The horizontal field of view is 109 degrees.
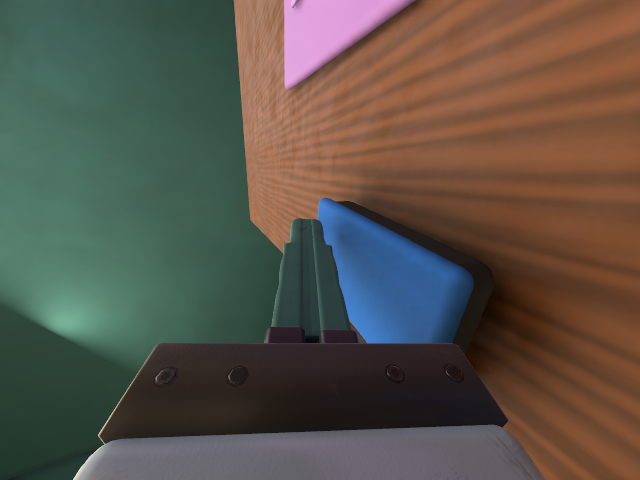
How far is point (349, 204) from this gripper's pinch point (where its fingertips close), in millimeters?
41

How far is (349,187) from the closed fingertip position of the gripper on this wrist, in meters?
0.068

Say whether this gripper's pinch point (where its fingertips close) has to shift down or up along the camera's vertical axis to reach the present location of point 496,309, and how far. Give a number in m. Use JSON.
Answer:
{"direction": "down", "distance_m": 0.039}

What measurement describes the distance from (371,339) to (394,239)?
6.5cm

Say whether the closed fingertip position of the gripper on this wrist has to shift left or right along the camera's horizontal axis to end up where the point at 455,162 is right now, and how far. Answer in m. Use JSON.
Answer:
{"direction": "right", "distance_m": 0.078}

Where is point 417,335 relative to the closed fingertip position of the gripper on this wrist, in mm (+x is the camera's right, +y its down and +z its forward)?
(54, 51, -64)

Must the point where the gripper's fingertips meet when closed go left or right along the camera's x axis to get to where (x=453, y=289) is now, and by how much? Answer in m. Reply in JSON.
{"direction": "right", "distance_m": 0.060}

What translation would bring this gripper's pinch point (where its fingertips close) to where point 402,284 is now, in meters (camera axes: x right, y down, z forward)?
(0.049, 0.029, -0.058)

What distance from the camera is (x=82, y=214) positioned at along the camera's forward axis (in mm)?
1309

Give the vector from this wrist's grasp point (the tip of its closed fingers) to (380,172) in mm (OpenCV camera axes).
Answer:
(54, -41, 0)

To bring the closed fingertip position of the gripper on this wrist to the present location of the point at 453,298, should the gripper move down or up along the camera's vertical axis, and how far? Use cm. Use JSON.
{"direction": "down", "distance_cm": 3.0}

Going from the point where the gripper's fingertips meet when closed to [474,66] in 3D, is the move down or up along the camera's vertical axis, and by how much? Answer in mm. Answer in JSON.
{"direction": "up", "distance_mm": 70}

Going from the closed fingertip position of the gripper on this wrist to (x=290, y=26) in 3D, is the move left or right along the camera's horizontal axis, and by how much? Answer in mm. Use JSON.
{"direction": "left", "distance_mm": 25}

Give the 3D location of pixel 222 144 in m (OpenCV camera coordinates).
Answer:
(-0.642, -0.629, 1.514)

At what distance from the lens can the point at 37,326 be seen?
1335 mm

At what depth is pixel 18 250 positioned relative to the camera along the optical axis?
4.056ft

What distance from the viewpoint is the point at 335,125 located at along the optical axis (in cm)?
22.1

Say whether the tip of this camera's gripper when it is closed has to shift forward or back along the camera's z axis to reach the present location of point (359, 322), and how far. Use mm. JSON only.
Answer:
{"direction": "back", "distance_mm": 18}

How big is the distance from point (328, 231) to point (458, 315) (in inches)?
4.22

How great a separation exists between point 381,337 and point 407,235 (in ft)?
0.193
